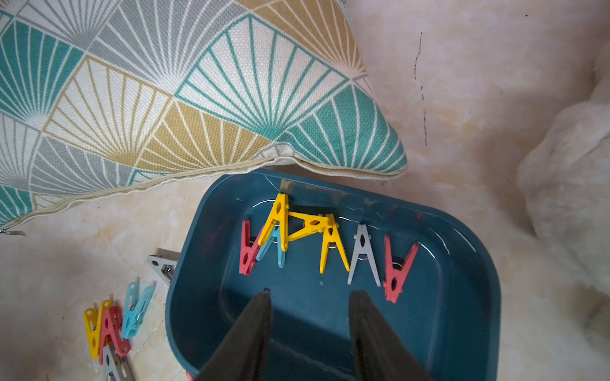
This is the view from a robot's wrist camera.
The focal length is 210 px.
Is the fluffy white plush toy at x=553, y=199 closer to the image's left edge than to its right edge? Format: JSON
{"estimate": "no"}

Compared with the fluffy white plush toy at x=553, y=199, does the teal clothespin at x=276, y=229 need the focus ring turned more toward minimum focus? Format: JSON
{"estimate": "no"}

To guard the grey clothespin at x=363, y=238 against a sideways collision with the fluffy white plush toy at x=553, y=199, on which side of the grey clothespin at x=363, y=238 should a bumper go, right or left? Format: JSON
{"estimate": "right"}

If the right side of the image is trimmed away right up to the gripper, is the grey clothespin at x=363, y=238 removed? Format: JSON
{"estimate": "yes"}

